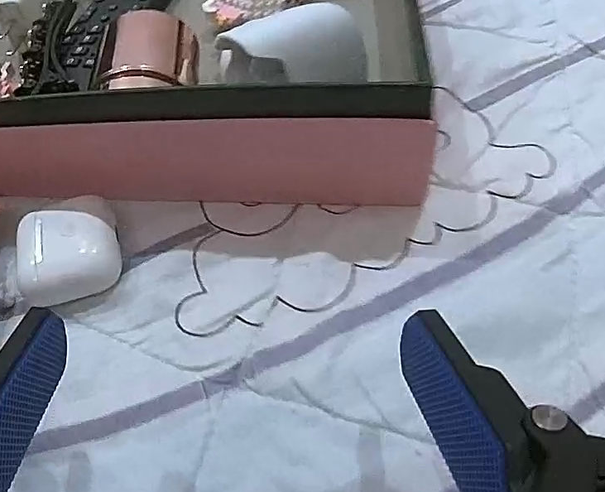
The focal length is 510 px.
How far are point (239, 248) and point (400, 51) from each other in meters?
0.12

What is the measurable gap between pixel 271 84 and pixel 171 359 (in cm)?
9.6

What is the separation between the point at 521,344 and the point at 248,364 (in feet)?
0.30

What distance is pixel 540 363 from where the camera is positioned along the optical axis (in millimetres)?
155

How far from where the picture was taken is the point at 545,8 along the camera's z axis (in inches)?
9.33

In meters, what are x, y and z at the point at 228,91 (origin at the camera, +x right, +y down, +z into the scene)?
(-0.022, -0.047, 0.150)

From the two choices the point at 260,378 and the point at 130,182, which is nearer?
the point at 260,378

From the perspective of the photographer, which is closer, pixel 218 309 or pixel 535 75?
pixel 218 309

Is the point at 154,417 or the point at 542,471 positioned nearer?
the point at 542,471

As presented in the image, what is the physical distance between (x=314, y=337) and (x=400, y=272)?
3.8 centimetres

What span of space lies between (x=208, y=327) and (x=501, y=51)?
0.18m

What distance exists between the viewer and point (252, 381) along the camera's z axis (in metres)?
0.16

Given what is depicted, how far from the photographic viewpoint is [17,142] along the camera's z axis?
0.563 feet

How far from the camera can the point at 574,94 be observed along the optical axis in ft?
0.68

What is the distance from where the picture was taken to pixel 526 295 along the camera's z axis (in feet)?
0.55

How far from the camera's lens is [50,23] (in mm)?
219

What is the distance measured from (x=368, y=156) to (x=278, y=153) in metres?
0.03

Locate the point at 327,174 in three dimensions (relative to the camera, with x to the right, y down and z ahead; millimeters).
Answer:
(9, -25, 177)

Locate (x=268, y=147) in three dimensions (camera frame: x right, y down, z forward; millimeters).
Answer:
(-11, -32, 167)

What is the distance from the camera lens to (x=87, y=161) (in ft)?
0.59

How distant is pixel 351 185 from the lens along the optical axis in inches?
7.18

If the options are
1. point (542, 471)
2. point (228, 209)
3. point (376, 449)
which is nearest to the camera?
point (542, 471)

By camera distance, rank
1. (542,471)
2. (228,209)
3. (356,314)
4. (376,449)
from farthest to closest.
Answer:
(228,209) > (356,314) > (376,449) > (542,471)
